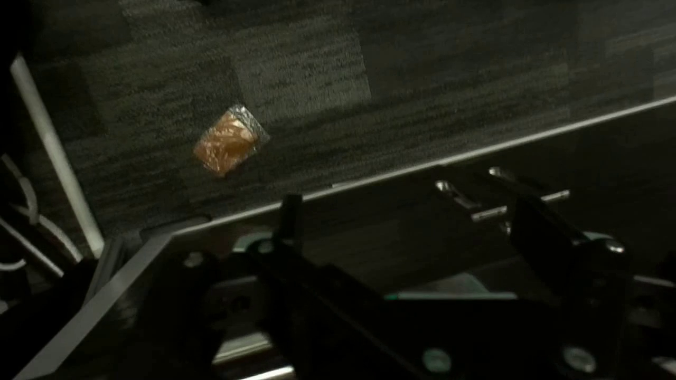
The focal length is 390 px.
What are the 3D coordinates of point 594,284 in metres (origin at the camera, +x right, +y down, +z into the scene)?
(0.060, 0.022, 0.091)

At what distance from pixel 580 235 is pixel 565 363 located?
74mm

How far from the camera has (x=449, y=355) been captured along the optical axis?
68 mm

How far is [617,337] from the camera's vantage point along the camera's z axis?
0.073 meters

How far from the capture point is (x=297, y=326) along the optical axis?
0.097 meters

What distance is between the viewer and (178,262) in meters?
0.106

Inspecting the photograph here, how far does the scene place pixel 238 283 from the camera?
4.36 inches

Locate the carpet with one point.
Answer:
(306, 69)

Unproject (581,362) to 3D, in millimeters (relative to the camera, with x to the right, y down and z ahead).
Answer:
(42, 30, 67)

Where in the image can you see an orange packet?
(231, 142)

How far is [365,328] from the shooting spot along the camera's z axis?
7.6 cm

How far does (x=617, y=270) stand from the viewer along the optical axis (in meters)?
0.101

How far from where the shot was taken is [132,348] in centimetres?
7.7
